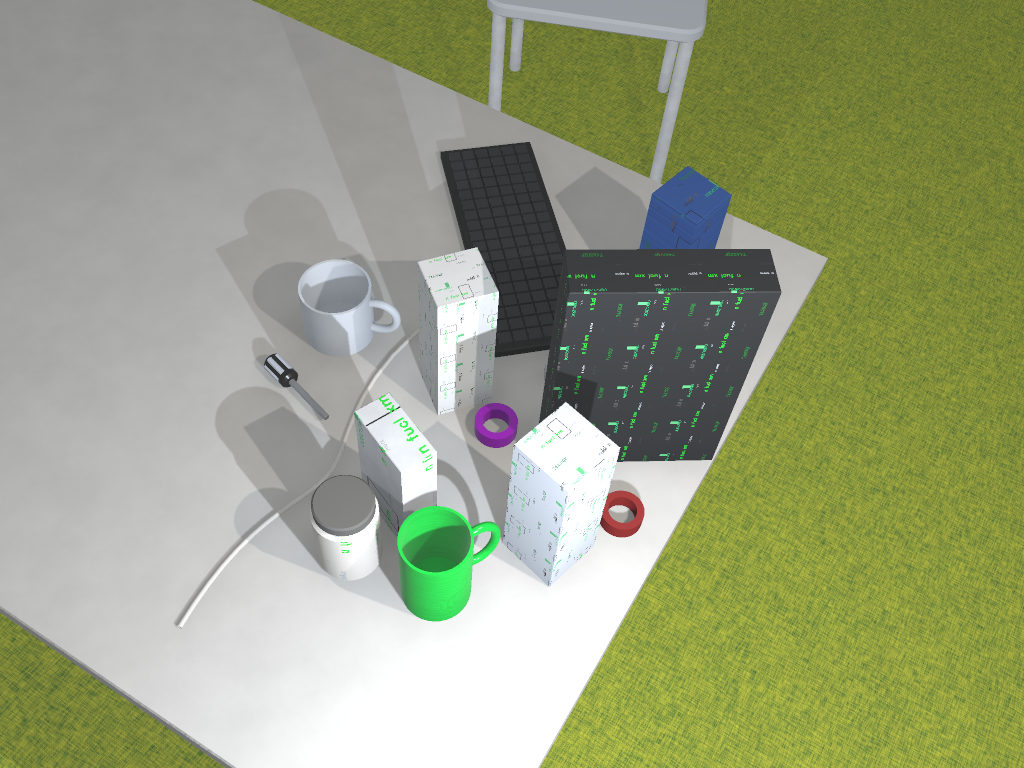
Along the camera's viewing axis, the keyboard seen at (510, 237) is 1.38 meters out.
Straight-line distance, the spot at (458, 392) to the box seen at (395, 460): 0.22 meters.
Of the spot at (458, 392) and the box seen at (395, 460), the more remote from the camera is the spot at (458, 392).
The camera is separated from the mug seen at (337, 296) by 1.31 meters.
From the lens, the spot at (778, 10) is about 2.87 meters away.
The depth of the spot at (954, 400) minus the depth of the spot at (330, 746) comes out to 1.14 meters.
